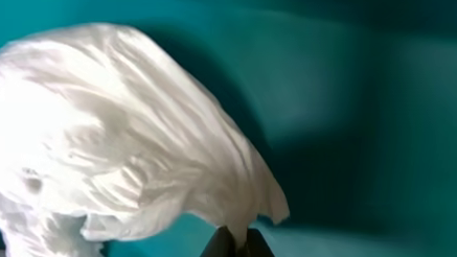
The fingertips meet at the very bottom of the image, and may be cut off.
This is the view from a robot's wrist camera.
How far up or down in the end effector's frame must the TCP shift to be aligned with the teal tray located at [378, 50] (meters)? Up: 0.052m.
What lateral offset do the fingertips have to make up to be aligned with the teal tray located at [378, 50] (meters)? Right: 0.035m.
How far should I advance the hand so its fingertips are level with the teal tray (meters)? 0.011m.
